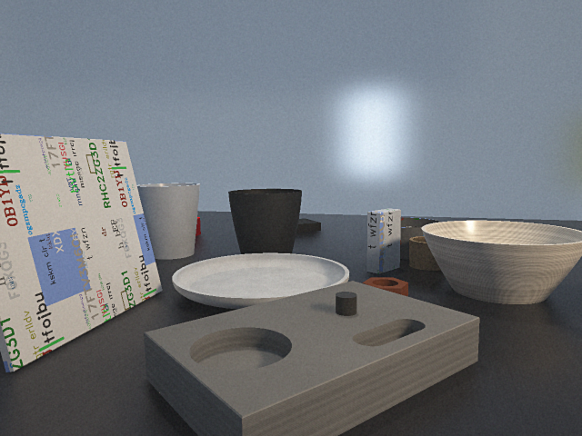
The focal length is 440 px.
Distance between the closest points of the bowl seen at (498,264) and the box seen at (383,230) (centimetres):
4 cm
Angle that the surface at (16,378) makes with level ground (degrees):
0°
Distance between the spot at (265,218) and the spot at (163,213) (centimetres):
12 cm
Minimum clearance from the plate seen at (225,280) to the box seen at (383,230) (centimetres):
4 cm
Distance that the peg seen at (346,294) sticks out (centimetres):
1 cm
